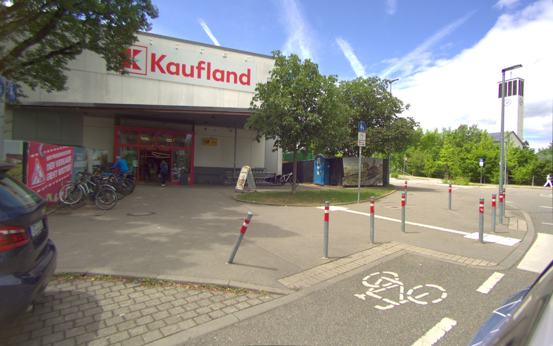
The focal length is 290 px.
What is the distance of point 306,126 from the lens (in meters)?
13.3

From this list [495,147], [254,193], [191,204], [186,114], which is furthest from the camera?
[495,147]

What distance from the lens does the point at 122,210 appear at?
9229mm

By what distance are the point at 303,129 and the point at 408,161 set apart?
41.9m

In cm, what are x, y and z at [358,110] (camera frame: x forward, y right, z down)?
(1993, 600, -396)

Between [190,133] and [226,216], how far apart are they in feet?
42.2

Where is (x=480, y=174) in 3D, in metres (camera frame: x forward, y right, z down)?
(38.53, 27.99, 0.65)

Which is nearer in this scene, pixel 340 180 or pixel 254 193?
pixel 254 193

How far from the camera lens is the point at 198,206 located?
33.5ft

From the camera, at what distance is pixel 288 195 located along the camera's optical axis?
42.8 ft

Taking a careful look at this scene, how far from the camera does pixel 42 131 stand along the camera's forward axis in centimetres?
1844

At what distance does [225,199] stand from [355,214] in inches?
220

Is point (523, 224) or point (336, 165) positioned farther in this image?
point (336, 165)

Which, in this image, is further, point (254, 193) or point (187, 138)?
point (187, 138)

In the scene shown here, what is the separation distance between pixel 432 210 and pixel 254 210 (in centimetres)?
610

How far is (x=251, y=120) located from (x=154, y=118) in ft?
28.9

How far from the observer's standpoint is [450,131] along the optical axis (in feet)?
168

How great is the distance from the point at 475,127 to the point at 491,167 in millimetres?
18913

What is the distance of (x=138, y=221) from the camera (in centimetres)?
733

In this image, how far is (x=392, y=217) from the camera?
856cm

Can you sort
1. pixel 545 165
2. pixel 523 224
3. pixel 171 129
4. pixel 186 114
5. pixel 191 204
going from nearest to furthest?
pixel 523 224 → pixel 191 204 → pixel 186 114 → pixel 171 129 → pixel 545 165

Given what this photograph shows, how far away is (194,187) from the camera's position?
55.4 feet

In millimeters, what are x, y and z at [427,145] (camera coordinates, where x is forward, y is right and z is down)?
(53384, 28859, -4298)
